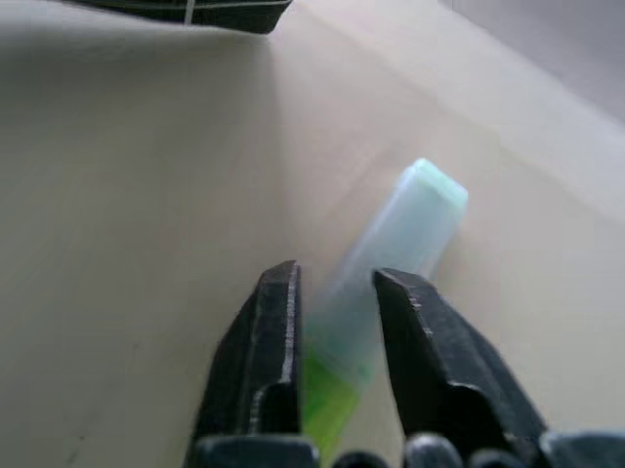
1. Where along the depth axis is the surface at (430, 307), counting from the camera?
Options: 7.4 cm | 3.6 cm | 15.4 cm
7.4 cm
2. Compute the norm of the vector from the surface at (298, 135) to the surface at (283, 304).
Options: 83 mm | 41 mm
83 mm
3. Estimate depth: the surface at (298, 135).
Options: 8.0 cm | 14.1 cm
14.1 cm
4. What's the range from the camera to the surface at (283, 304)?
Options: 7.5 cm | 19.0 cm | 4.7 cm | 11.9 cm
7.5 cm
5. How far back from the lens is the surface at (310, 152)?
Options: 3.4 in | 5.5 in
5.5 in
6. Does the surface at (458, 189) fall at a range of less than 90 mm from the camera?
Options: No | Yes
No
